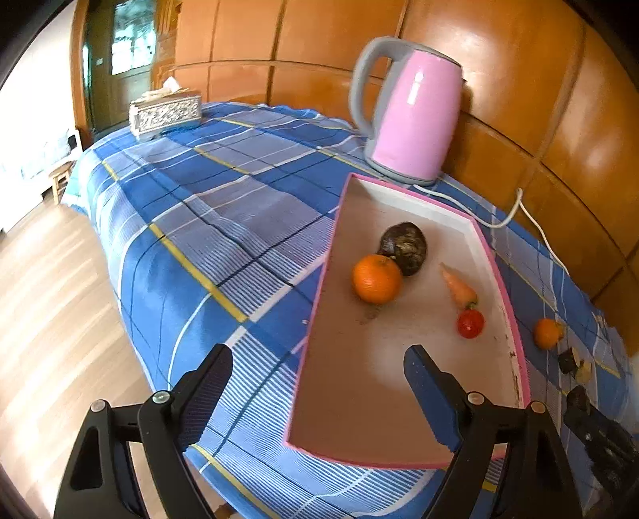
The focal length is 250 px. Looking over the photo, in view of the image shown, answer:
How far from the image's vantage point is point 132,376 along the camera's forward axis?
548 mm

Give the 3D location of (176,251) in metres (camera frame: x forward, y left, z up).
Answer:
(0.201, 0.131, 0.025)

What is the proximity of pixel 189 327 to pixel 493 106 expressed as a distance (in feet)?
2.08

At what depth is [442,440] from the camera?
2.45 inches

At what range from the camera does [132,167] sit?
29.7 cm

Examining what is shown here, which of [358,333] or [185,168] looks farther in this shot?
[185,168]

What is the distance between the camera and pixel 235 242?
0.22m

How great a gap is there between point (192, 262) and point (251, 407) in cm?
13.0

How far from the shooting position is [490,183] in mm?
421

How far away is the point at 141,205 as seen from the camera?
239mm

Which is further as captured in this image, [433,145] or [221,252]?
[433,145]

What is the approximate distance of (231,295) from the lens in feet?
0.60

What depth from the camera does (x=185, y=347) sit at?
166 mm

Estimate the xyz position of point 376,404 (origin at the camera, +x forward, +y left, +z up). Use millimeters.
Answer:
(145, -39, -84)

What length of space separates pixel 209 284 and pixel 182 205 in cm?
12.6

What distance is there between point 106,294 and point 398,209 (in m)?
1.01

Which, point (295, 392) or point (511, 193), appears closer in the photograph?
point (295, 392)
